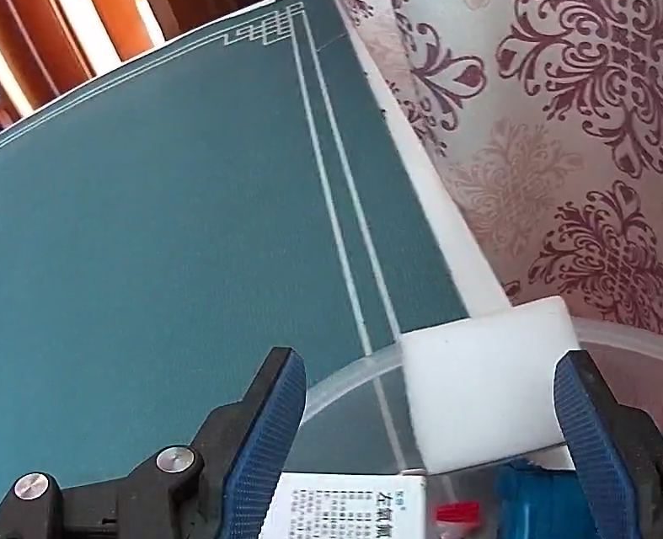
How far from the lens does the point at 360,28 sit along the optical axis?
40.9cm

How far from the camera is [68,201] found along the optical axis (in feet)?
1.274

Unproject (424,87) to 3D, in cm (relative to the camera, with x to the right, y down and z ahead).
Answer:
(4.0, -8.2, 22.0)

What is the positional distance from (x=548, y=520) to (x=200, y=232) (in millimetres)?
249

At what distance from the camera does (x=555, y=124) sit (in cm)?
24.5

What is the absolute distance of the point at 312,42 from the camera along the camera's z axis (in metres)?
0.417

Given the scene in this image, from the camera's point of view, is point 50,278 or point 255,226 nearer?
point 255,226

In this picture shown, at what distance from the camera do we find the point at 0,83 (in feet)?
3.954

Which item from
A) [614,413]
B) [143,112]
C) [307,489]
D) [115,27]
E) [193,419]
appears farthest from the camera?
[115,27]

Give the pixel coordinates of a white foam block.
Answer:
(483,385)

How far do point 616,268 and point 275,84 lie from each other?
286 millimetres

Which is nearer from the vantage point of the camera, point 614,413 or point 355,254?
point 614,413

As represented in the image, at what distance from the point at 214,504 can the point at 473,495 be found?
0.122 m

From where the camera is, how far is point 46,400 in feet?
0.888

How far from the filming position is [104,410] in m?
0.254

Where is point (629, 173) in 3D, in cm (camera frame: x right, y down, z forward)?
(15.6, -4.9, 23.9)

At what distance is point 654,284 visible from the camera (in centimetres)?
26.3

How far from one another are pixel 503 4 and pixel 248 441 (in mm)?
193
